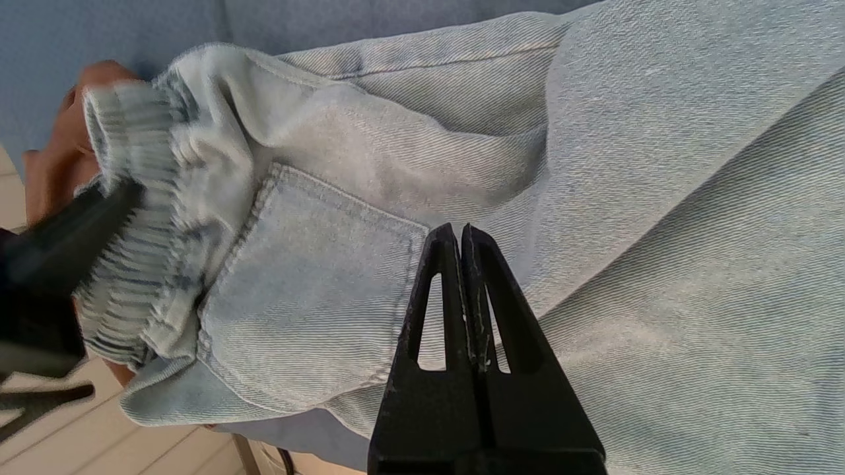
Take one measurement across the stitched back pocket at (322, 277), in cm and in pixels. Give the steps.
Physical size ≈ 12.5 cm
Edges: (265, 406), (358, 199)
Size in pixels = √((358 - 265)² + (406 - 199)²) = 227 px
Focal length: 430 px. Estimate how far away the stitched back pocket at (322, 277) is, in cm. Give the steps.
Distance from the camera = focal length · physical size / size in pixels = 430 · 12.5 / 227 = 23.7 cm
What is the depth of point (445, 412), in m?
0.07
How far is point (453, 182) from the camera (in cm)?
21.0
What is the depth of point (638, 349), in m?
0.19
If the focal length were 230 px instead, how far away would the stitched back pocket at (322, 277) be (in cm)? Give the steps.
Distance from the camera = focal length · physical size / size in pixels = 230 · 12.5 / 227 = 12.7 cm
